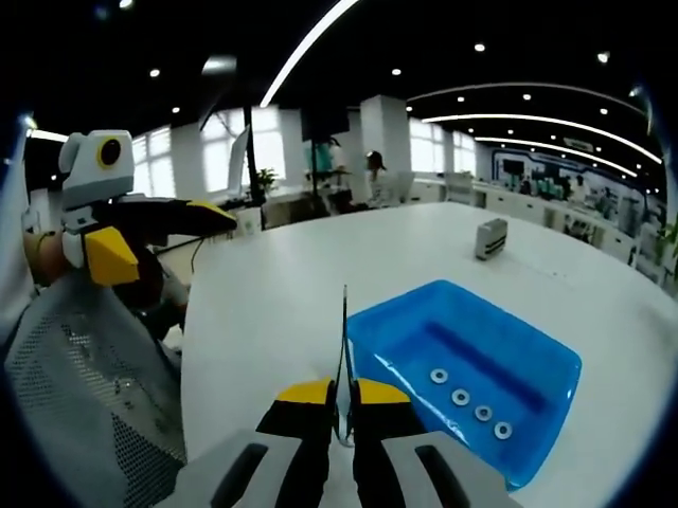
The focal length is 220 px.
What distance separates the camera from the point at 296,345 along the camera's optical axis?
21.5 cm

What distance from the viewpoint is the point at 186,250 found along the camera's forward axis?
3.283 m

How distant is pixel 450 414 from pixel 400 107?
4.689m

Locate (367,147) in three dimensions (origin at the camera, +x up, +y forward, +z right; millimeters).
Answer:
(2438, 3855, 497)

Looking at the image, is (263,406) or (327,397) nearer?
(327,397)

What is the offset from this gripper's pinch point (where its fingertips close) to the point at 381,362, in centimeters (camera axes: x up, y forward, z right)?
(0.6, 0.4, 2.1)

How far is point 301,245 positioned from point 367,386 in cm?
43.7

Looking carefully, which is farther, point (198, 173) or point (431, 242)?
point (198, 173)

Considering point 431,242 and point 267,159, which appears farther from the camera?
point 267,159

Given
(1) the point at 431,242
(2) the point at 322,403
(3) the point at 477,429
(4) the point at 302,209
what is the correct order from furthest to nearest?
(4) the point at 302,209, (1) the point at 431,242, (3) the point at 477,429, (2) the point at 322,403

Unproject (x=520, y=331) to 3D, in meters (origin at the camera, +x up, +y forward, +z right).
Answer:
(-0.048, 0.134, 0.145)

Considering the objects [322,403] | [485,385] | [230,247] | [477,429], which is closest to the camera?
[322,403]

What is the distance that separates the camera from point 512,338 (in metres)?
0.142

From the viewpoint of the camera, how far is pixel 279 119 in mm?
3483

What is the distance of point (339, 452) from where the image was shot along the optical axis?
0.114 metres

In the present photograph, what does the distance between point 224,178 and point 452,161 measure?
566.1 centimetres

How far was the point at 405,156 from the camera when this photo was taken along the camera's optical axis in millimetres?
3788

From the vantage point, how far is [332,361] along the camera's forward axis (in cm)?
19.4

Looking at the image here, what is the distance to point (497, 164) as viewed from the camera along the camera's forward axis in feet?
15.868

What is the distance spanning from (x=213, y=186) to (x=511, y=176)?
629.1 centimetres

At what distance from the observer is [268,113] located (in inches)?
131.45

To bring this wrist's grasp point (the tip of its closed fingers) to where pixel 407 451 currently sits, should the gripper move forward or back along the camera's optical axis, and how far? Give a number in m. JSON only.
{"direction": "back", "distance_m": 0.080}

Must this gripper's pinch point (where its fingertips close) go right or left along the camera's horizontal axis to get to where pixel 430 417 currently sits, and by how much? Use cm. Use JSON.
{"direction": "right", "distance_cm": 4.4}

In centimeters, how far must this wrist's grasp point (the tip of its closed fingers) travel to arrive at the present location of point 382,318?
6.8

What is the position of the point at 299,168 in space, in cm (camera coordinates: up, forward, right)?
(207.5, 407.0, -84.1)

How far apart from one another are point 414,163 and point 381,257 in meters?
5.246

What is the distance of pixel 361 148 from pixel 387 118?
1.104 m
